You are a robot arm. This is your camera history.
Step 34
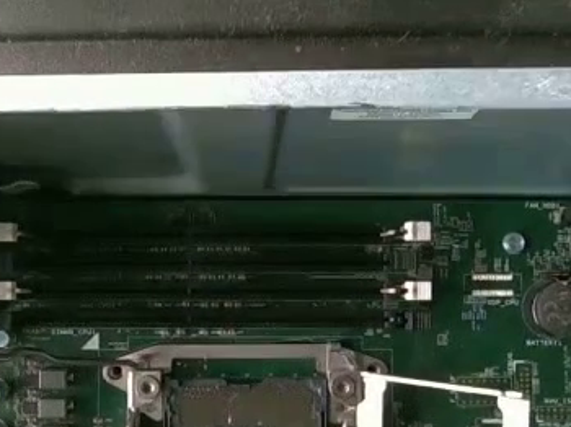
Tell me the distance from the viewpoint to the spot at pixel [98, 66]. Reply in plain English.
About 9.1 cm from the camera.
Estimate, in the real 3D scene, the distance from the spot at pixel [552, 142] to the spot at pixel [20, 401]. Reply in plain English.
About 19.3 cm, straight-line.
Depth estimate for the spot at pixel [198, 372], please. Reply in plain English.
It's about 22.9 cm away.
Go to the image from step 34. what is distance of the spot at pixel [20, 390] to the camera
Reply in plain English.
Close to 22.5 cm.
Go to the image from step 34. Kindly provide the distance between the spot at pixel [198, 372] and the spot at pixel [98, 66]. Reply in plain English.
Somewhere around 15.9 cm.
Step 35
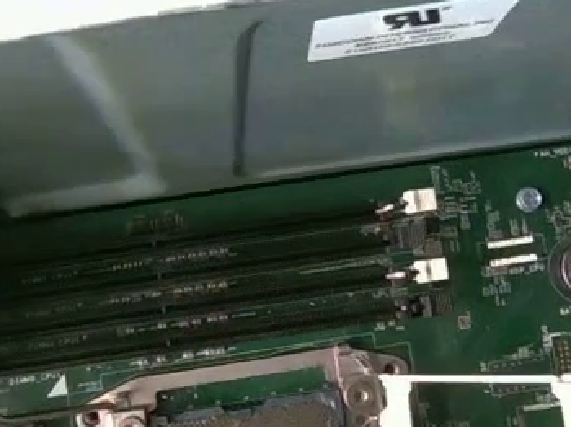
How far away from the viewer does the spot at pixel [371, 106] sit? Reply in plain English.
It's about 14.4 cm away.
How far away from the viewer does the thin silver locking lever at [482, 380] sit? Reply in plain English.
About 20.3 cm.
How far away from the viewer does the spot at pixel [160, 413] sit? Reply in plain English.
Depth: 19.2 cm.
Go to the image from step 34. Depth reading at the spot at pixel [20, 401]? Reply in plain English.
Maybe 22.5 cm.
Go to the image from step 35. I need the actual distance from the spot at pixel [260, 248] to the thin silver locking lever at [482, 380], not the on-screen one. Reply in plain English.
It's about 8.1 cm.
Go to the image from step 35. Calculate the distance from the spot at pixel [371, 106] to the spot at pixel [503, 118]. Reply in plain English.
I'd say 5.2 cm.
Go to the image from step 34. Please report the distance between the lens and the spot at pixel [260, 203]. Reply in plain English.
I'd estimate 23.9 cm.
